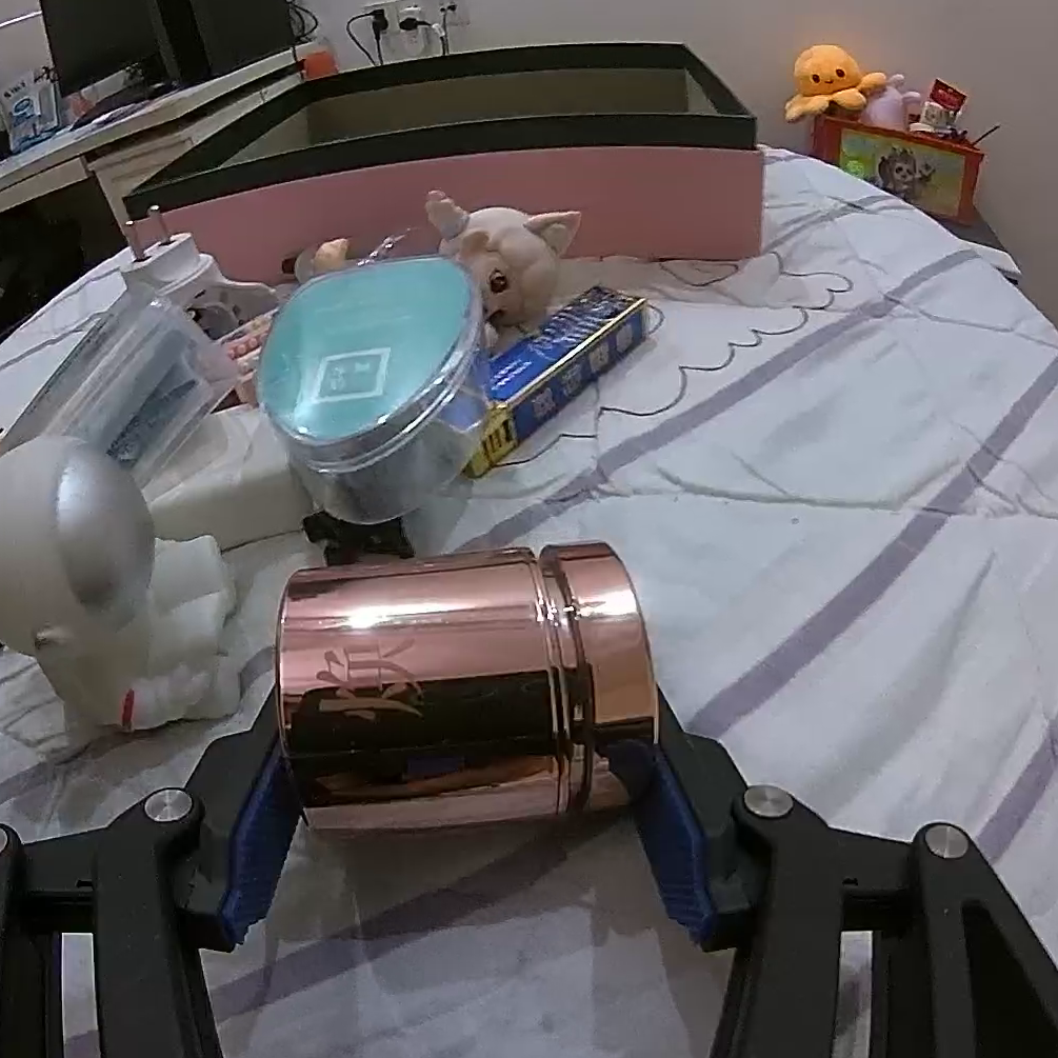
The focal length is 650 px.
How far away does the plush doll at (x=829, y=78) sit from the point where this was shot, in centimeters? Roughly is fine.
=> Looks like 81 cm.
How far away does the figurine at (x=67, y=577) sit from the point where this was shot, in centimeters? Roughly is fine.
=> Looks like 9 cm.
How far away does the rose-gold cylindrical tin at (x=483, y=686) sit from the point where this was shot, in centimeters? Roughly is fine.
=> Looks like 9 cm.
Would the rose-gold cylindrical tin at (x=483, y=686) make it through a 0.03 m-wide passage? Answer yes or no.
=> No.
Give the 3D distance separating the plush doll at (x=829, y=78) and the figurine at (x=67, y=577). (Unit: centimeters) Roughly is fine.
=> About 127 cm.
